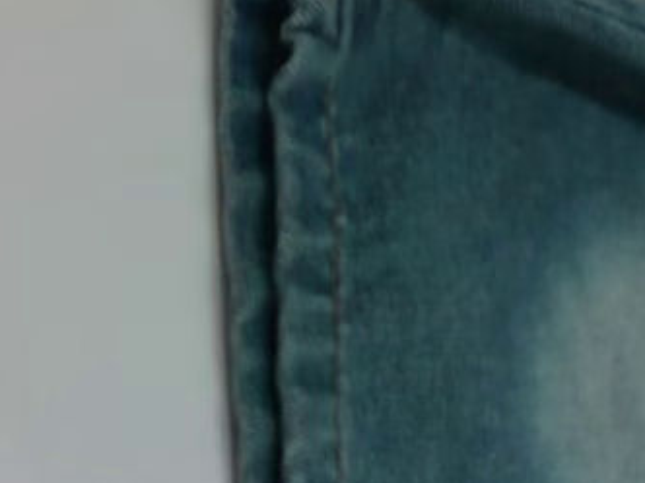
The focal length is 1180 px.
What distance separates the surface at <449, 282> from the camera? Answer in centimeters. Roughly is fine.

23

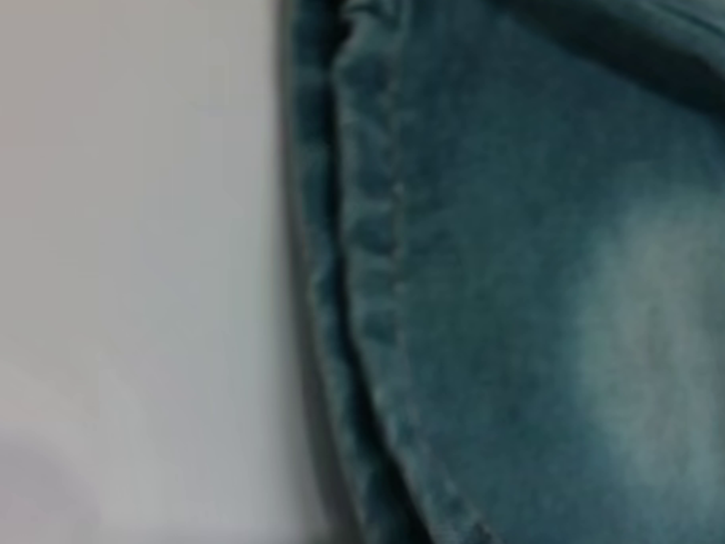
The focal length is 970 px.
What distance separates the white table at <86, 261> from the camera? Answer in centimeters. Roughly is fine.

15

